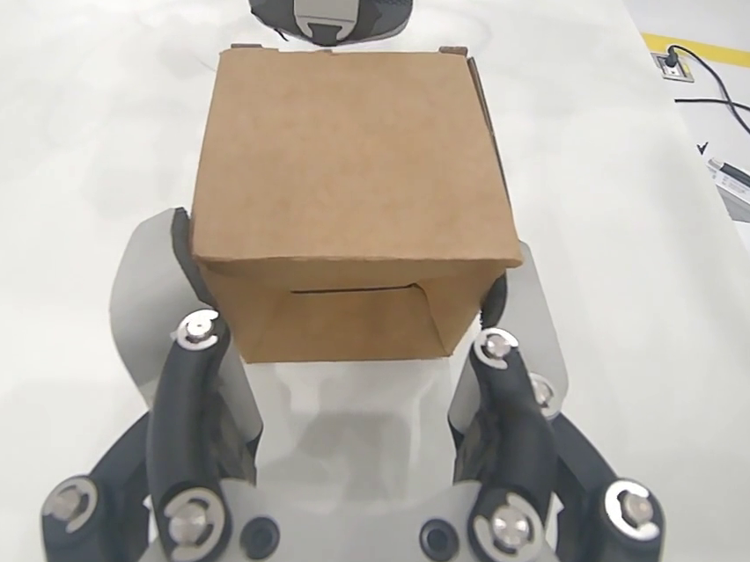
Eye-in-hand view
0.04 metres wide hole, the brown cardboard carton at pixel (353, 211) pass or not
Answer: nope
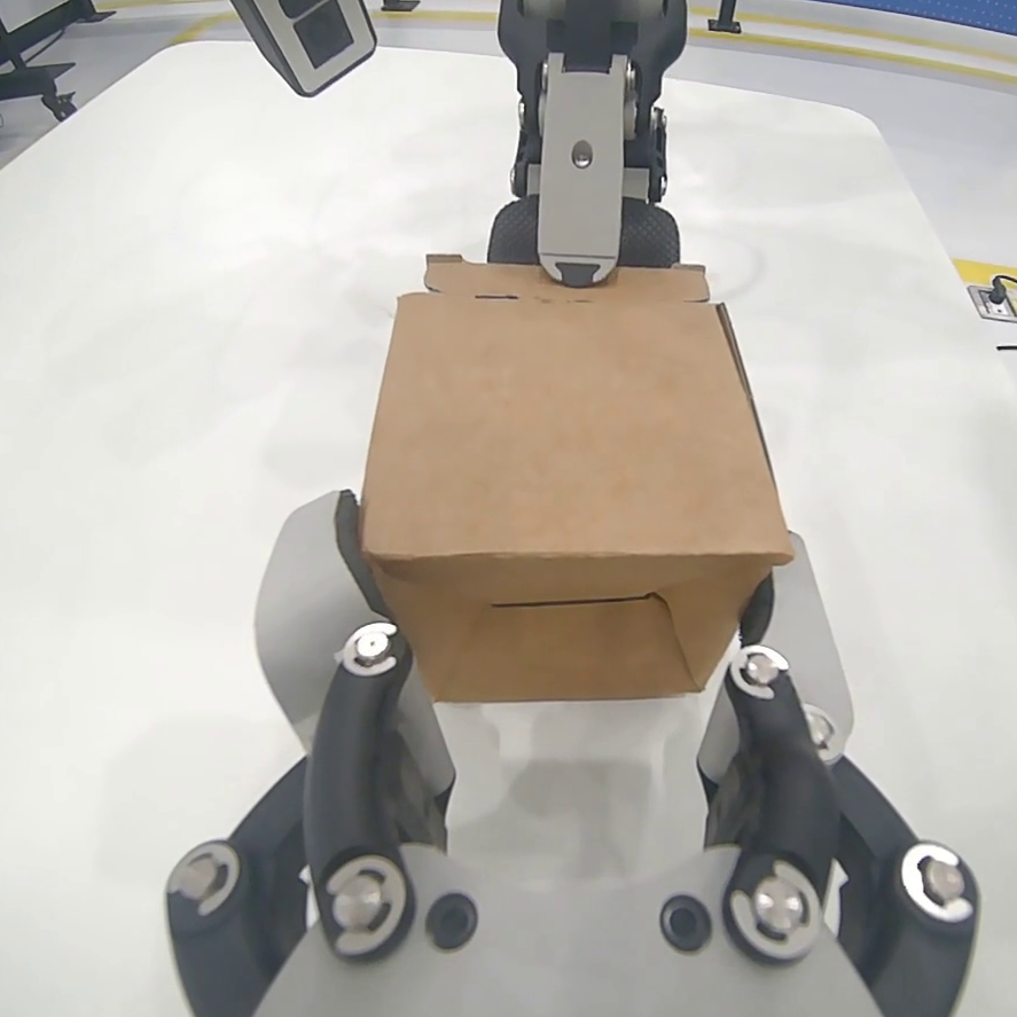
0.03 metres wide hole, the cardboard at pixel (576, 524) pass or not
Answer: nope
